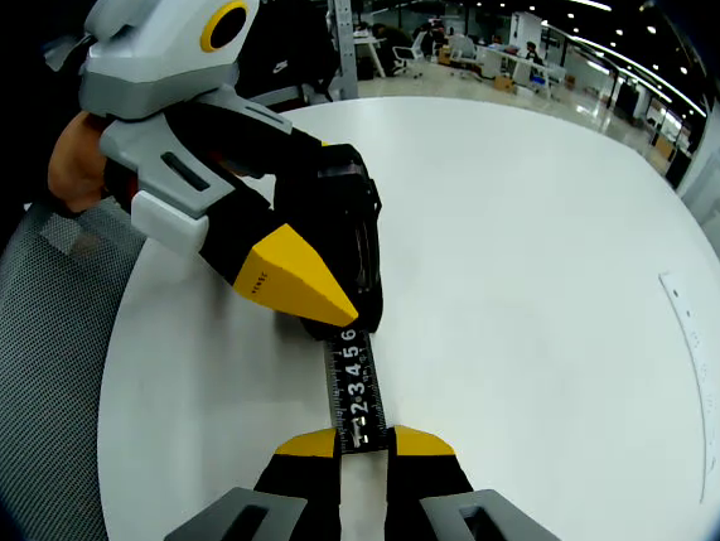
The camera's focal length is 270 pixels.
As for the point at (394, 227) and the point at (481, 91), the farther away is the point at (481, 91).
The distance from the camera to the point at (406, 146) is 28.4 centimetres.
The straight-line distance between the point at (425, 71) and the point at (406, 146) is 400.8 centimetres.
